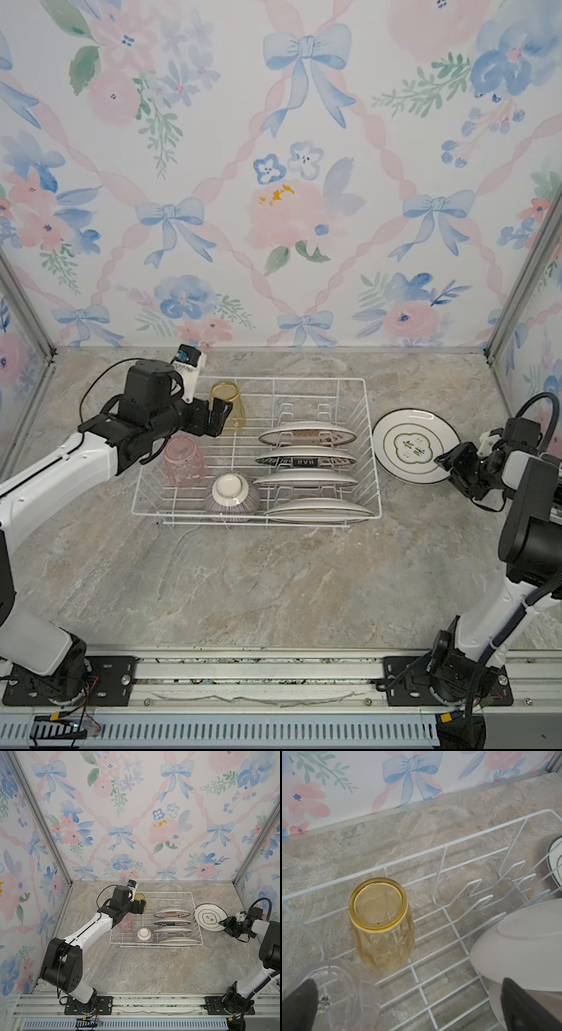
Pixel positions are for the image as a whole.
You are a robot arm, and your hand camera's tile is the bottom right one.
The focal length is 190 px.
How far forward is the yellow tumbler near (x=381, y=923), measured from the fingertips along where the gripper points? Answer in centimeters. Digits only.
8.6
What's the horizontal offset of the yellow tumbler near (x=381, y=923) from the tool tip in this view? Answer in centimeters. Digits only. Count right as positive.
-2.5
